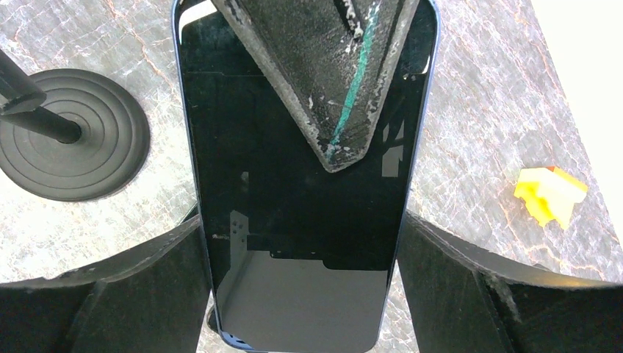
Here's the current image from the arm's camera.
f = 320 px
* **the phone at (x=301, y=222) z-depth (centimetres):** 10.6
